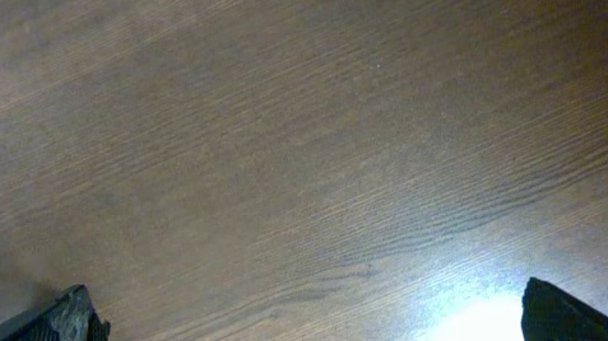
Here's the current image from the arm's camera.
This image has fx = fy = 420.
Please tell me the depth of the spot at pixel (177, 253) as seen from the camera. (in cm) 37.2 centimetres
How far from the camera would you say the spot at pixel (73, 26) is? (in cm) 36.4 centimetres
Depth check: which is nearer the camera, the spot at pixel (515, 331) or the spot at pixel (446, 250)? The spot at pixel (515, 331)
